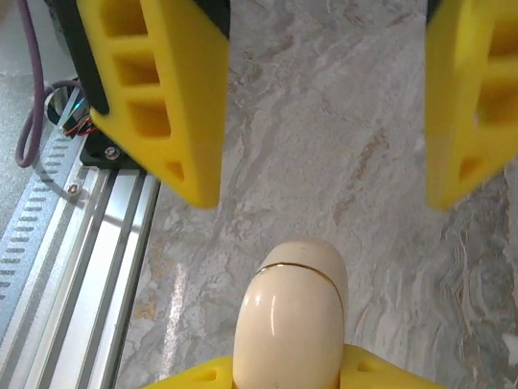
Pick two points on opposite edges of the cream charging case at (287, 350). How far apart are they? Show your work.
Real size ≈ 2.2 cm
Endpoints: (234, 346), (341, 355)
Size in the image = sqrt((341 - 234)^2 + (355 - 346)^2) = 107 px
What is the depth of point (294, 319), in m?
0.071
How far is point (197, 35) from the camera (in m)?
0.095
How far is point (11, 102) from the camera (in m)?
0.430
